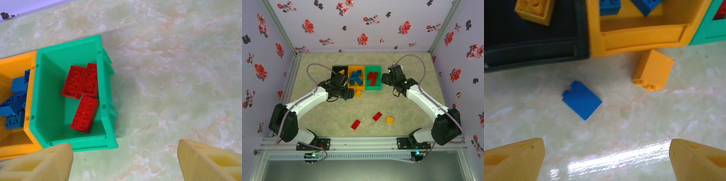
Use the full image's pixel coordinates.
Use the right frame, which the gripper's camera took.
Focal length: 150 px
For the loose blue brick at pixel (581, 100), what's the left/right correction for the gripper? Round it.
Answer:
Left: 3 cm.
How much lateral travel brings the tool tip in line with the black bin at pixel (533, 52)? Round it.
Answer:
Left: 7 cm.
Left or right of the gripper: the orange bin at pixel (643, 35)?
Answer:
Right.
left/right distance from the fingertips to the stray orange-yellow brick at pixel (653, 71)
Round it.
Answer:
Right: 5 cm.
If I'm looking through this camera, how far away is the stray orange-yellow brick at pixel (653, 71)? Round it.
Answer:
17 cm.
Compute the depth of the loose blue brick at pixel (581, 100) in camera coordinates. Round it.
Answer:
18 cm.
